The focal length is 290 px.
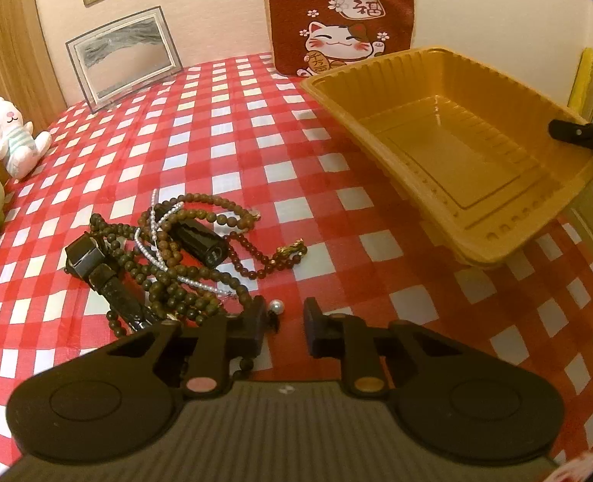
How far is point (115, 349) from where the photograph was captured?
68 mm

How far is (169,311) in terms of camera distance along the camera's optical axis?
15.3cm

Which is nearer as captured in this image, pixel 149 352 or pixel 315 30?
pixel 149 352

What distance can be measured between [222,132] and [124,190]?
0.438ft

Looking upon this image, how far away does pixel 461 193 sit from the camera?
0.727 ft

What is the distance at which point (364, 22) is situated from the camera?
0.33 meters

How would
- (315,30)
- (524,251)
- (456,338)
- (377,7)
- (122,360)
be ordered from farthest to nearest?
(315,30)
(377,7)
(524,251)
(456,338)
(122,360)

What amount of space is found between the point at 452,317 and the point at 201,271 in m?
0.17

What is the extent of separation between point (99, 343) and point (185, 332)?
0.12 m

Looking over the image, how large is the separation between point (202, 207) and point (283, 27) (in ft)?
1.12

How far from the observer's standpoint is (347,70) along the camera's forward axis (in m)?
0.27

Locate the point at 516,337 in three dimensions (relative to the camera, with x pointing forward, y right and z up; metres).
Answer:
(0.141, 0.148, -0.065)

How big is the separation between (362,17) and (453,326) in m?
0.42

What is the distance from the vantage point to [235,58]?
535 millimetres

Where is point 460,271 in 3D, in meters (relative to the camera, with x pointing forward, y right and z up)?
(0.179, 0.117, -0.023)

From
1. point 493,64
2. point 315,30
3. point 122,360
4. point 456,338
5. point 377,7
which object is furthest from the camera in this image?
point 493,64

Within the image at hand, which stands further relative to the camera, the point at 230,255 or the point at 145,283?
the point at 230,255

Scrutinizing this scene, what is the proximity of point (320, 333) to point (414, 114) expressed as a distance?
30.9cm

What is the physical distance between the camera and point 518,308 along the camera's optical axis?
15.3 cm

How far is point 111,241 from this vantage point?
184mm

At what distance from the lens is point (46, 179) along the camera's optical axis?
0.29m

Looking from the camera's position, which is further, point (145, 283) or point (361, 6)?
point (361, 6)

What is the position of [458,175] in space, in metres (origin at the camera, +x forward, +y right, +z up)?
(0.234, 0.155, 0.060)
